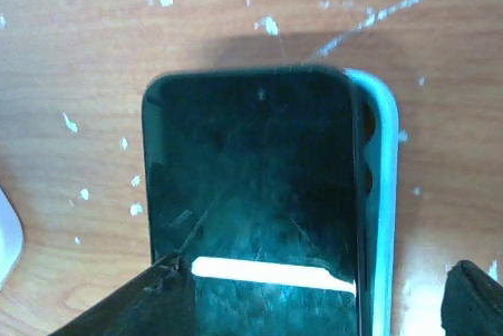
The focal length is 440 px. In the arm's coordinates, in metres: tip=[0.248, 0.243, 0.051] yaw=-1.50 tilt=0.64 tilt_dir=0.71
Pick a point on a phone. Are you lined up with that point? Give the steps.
Phone: pixel (254, 164)
Spot straight below the gripper: (360, 247)
Gap right in the picture ≈ -0.031 m
Gap up in the picture ≈ 0.022 m
Picture right, in the arm's axes = (cos(yaw), sin(yaw)) = (cos(-1.50), sin(-1.50)) = (0.071, -0.997)
Picture up, in the arm's axes = (-sin(yaw), cos(yaw)) = (0.997, 0.071)
Move = gap right * picture right + gap up * picture up = -0.031 * (0.071, -0.997) + 0.022 * (0.997, 0.071) = (0.020, 0.032) m
Target = tip + move = (0.248, 0.243) + (0.020, 0.032) = (0.268, 0.275) m
Length of the move = sqrt(0.020^2 + 0.032^2) = 0.038 m
Lined up (within 0.02 m)? 0.038 >= 0.02, so no
